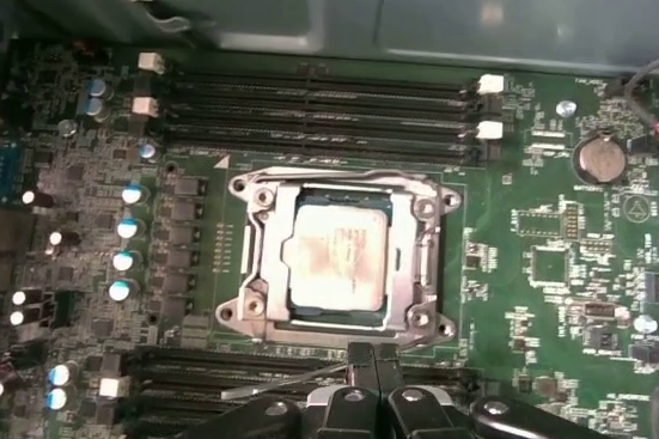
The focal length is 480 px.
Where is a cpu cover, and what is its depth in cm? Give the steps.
Location: (414, 250)
Opposite edges: (243, 254), (437, 262)
Size in the image = sqrt((437 - 243)^2 + (262 - 254)^2) = 194 px
Real size: about 8.3 cm
Depth = focal length * real size / size in the image = 480 * 8.3 / 194 = 20.5 cm
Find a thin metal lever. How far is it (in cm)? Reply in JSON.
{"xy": [284, 383], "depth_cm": 19.4}
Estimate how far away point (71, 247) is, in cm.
20.8
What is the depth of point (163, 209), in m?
0.21
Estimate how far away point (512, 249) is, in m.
0.21
